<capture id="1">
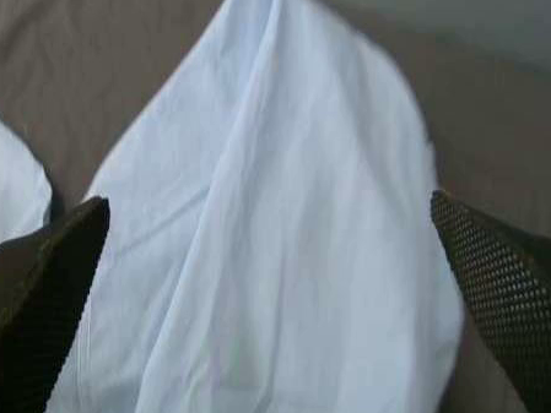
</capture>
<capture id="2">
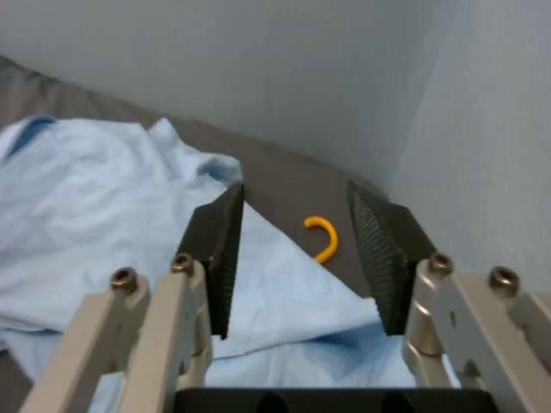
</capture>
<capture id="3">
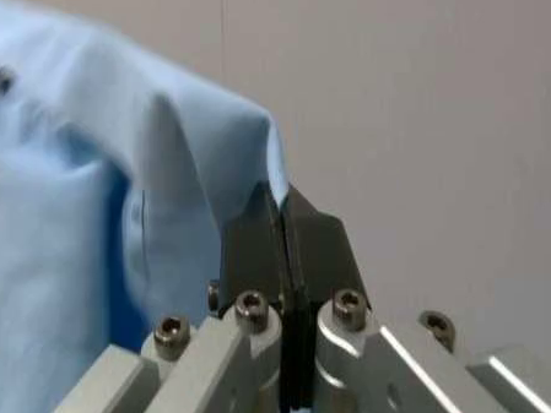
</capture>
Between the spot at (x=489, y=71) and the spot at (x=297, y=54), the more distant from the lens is the spot at (x=297, y=54).
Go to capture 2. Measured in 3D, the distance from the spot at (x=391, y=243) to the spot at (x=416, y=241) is 0.9 centimeters.
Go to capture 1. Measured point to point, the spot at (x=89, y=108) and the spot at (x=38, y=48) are 9.7 centimeters apart.
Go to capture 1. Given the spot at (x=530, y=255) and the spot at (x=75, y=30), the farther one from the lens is the spot at (x=75, y=30).
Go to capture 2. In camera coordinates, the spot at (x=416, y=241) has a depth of 9.6 centimeters.
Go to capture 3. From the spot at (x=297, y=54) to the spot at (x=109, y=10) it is 35.0 centimeters.
